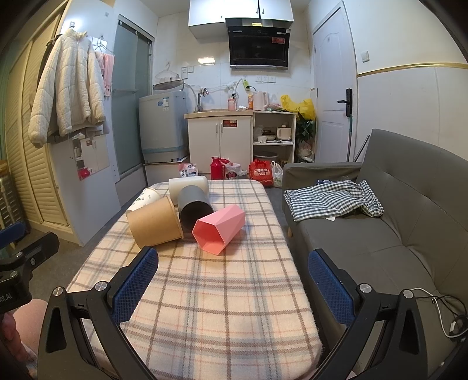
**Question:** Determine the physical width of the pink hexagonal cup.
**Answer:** Around 2.3 inches.

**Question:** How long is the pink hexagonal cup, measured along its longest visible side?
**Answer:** Around 4.1 inches.

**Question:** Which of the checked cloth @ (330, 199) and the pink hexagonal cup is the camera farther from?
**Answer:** The checked cloth.

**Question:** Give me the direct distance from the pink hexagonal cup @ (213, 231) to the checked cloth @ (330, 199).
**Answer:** Around 29.2 inches.

